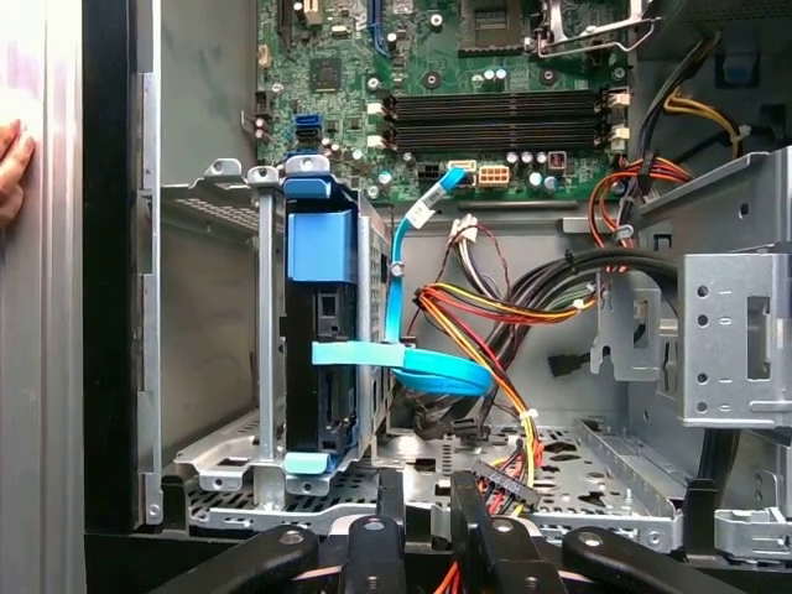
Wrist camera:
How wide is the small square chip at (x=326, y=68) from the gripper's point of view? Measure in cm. 2.1 cm
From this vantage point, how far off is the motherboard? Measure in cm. 32.4 cm
